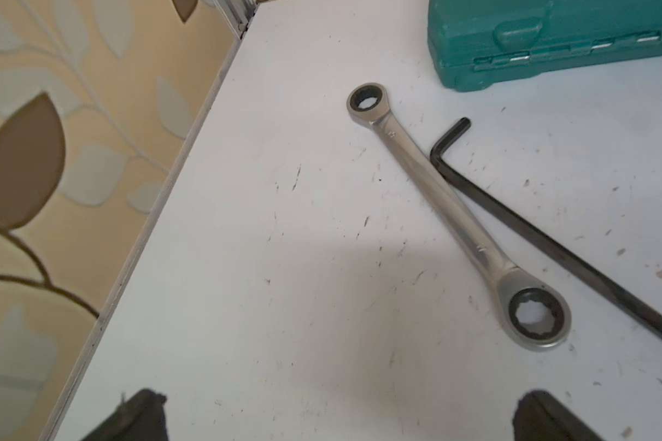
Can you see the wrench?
yes
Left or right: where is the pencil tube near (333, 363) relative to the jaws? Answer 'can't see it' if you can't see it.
can't see it
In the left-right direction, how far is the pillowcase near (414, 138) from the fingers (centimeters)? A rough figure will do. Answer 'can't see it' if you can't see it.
can't see it
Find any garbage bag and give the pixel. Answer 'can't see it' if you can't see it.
can't see it
